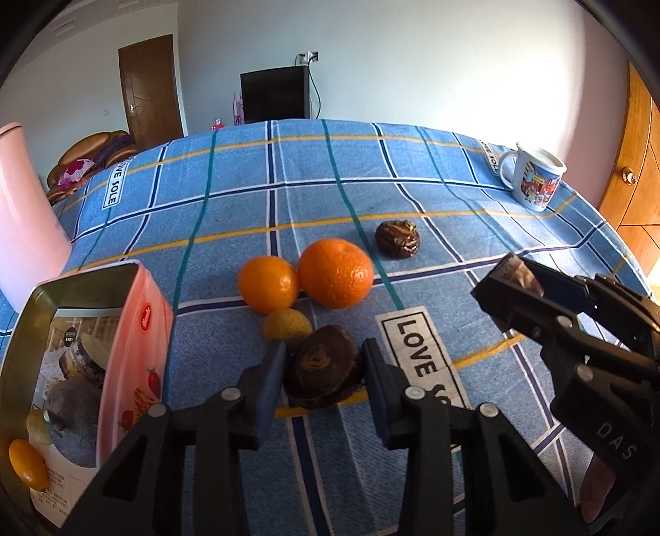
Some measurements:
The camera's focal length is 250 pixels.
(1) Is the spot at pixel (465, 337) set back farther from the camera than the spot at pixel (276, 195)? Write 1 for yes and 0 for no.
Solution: 0
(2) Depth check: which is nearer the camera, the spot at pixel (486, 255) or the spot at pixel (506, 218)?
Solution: The spot at pixel (486, 255) and the spot at pixel (506, 218) differ in depth, and the closer of them is the spot at pixel (486, 255).
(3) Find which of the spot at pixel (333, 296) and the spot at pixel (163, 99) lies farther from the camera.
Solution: Comparing the spot at pixel (163, 99) and the spot at pixel (333, 296), the more distant object is the spot at pixel (163, 99).
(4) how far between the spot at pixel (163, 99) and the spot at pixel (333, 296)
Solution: The actual distance between the spot at pixel (163, 99) and the spot at pixel (333, 296) is close to 4490 mm.
